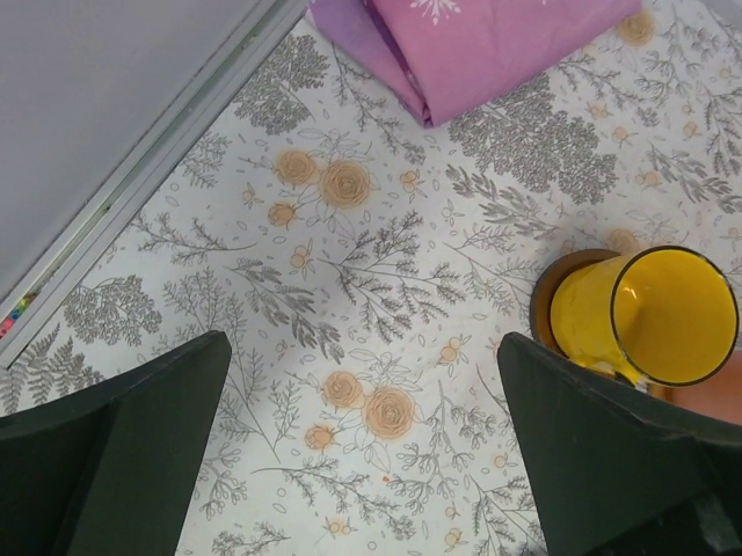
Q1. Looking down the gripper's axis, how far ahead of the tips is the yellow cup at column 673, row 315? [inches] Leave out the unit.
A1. 4.3

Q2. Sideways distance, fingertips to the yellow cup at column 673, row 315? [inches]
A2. right: 8.8

